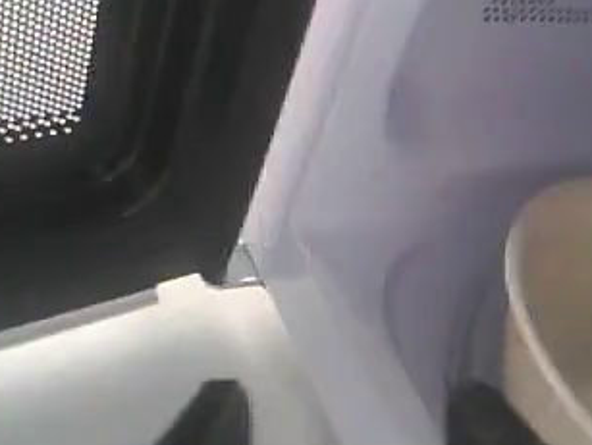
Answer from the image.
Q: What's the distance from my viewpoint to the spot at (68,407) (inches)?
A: 11.8 in
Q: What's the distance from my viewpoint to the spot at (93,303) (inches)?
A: 13.0 in
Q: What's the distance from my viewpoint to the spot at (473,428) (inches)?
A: 4.0 in
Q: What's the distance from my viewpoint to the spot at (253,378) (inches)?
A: 12.9 in
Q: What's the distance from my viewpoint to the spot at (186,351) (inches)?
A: 13.0 in
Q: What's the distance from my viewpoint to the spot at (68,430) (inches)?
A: 11.6 in
